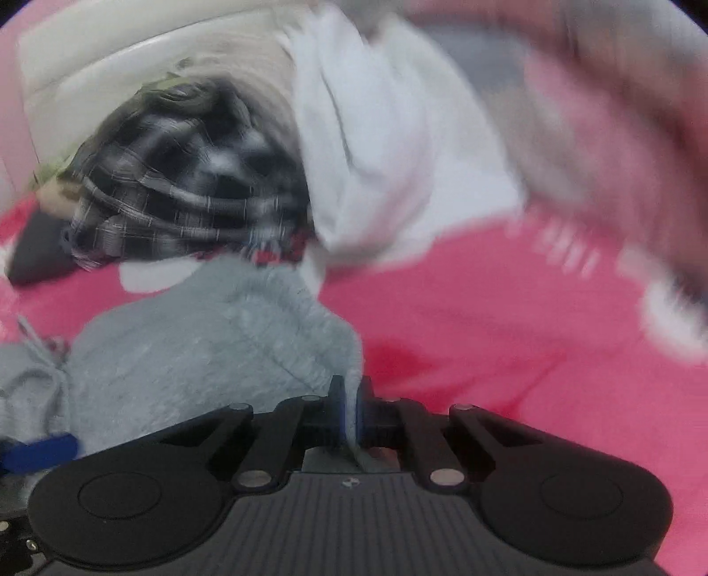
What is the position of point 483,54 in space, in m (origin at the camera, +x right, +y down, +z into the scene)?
(0.126, -0.241, 0.232)

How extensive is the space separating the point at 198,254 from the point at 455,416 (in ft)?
0.756

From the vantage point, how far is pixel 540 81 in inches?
8.15

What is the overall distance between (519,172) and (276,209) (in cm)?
22.1

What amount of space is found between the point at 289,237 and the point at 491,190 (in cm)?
17.5

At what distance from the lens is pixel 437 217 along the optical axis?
0.243 m

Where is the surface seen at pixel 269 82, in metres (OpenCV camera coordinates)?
(-0.067, -0.178, 0.216)

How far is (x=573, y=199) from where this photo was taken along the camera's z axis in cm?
23.6

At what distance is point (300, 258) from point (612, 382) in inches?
8.83

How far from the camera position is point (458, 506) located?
1.97 inches

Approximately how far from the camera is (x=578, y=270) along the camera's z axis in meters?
0.210

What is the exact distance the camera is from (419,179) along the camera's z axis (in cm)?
21.8

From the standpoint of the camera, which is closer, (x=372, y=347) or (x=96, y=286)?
(x=372, y=347)

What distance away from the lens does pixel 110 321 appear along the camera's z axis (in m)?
0.177

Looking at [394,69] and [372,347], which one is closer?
[372,347]

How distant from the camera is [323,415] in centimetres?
9.1

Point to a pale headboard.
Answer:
[110, 67]

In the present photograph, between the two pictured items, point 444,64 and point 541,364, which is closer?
point 541,364
